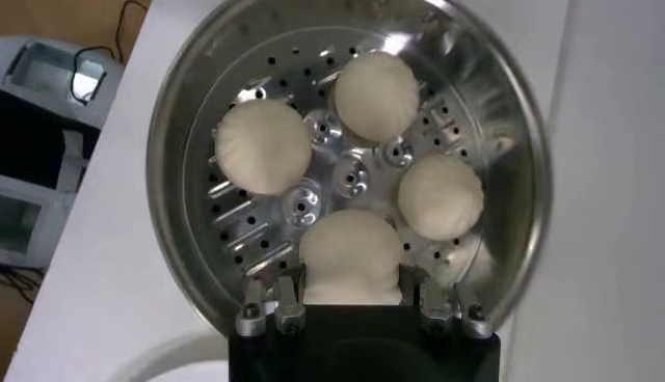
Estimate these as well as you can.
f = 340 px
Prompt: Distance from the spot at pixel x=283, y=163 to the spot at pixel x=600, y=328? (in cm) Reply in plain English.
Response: The real-world distance between the spot at pixel x=600, y=328 and the spot at pixel x=283, y=163 is approximately 46.0cm.

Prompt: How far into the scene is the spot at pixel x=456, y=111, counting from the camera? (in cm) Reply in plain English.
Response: The spot at pixel x=456, y=111 is at a depth of 32.0cm.

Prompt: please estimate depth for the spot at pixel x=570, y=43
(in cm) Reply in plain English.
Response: The range from the camera to the spot at pixel x=570, y=43 is 54.2cm.

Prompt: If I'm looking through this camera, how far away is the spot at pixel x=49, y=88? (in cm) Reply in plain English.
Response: From where the picture was taken, the spot at pixel x=49, y=88 is about 86.4cm away.

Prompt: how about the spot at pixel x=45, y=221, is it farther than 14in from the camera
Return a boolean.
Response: true

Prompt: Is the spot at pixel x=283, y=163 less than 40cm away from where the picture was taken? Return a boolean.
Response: true

